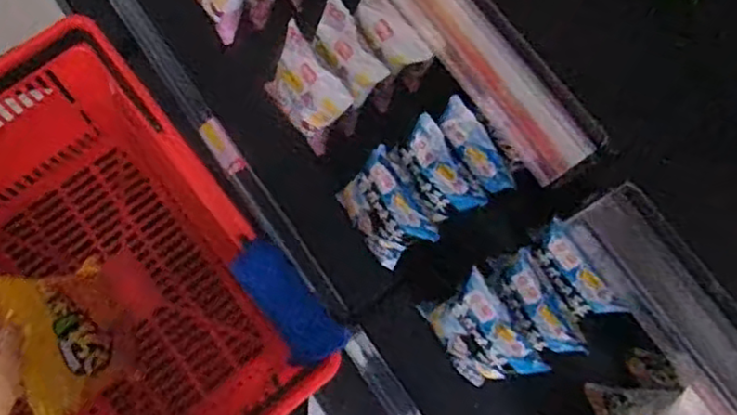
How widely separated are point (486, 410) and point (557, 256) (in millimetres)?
326

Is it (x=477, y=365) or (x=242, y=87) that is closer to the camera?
(x=477, y=365)

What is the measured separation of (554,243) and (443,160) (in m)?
0.17

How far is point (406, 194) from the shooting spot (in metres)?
0.84

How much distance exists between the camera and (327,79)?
85.7cm

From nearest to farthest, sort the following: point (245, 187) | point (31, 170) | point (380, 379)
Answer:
point (31, 170) < point (245, 187) < point (380, 379)

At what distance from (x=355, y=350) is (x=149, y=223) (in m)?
0.42

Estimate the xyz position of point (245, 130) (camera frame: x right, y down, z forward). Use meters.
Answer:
(-0.218, -0.135, 1.145)

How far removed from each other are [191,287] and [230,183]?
18.3cm

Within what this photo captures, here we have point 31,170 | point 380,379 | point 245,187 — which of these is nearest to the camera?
point 31,170

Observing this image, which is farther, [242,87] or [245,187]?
[242,87]

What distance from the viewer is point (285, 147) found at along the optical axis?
3.835 feet

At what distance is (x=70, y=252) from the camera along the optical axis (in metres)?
0.85

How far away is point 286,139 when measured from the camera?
1166 millimetres

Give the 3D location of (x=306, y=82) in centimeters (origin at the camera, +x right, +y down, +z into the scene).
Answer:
(-8.4, -16.6, 87.3)

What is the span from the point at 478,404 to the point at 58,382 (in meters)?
0.68

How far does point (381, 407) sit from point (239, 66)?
0.61 m

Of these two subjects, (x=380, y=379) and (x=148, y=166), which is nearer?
(x=148, y=166)

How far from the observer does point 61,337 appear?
0.59 m

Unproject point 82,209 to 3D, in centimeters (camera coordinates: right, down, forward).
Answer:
(-38.8, 0.3, 86.0)

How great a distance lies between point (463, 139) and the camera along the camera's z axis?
882mm

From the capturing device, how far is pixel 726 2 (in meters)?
0.71

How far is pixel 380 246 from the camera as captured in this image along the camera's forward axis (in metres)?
0.90
